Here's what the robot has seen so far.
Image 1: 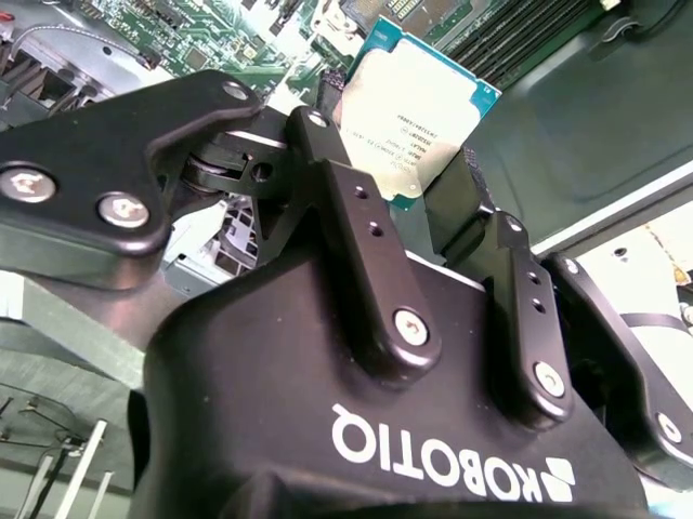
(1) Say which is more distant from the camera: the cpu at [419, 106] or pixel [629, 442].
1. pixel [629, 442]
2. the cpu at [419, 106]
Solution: 2.
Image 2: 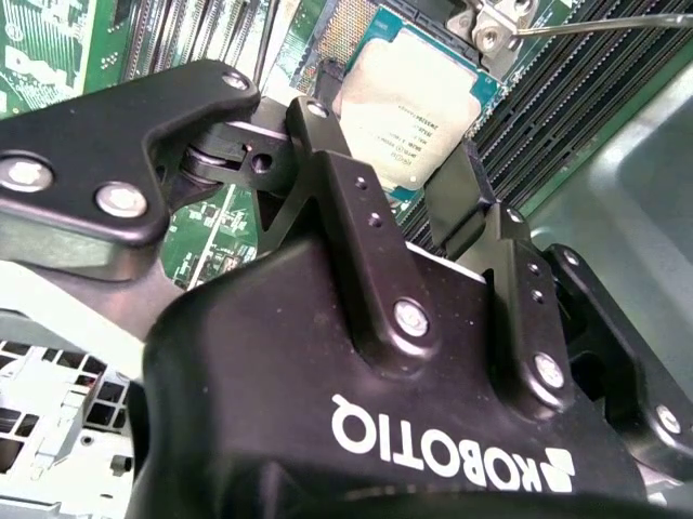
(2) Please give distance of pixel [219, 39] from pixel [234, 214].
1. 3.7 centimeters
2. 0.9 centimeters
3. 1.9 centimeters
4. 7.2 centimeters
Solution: 4.
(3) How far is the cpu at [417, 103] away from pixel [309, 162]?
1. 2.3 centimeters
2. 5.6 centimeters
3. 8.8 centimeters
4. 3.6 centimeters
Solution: 2.
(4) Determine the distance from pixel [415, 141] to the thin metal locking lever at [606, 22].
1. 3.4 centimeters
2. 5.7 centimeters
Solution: 2.
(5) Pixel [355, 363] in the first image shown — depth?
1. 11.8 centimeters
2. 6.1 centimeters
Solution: 2.
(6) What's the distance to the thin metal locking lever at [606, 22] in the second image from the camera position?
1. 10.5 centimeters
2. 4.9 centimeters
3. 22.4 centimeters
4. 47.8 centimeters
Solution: 1.
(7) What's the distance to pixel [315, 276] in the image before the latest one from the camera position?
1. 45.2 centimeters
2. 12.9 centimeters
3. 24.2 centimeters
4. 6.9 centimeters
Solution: 4.
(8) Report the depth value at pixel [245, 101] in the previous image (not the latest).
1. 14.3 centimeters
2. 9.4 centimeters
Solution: 2.
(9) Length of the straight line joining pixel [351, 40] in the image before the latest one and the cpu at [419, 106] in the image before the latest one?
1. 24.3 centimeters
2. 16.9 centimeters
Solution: 2.
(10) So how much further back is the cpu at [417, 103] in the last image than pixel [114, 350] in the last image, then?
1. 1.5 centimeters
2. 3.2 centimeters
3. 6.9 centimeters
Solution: 3.
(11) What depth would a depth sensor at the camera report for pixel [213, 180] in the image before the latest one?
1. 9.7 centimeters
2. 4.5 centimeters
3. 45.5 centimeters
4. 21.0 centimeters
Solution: 1.
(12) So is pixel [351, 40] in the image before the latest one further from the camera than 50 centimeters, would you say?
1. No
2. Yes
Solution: 1.
